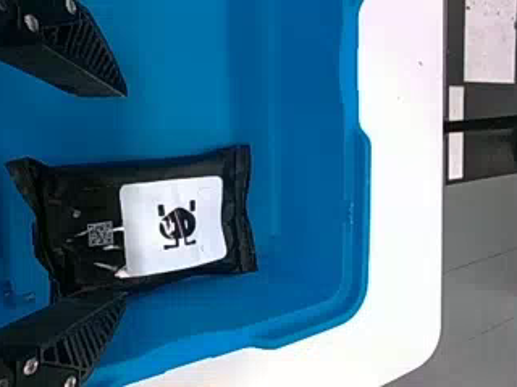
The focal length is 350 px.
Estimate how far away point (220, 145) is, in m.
0.249
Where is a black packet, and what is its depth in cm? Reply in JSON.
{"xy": [76, 197], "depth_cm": 19.4}
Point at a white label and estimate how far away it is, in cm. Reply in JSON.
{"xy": [172, 208], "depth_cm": 22.1}
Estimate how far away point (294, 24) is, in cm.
24.1
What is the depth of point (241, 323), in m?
0.199
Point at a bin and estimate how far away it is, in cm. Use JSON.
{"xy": [238, 68], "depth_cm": 25.0}
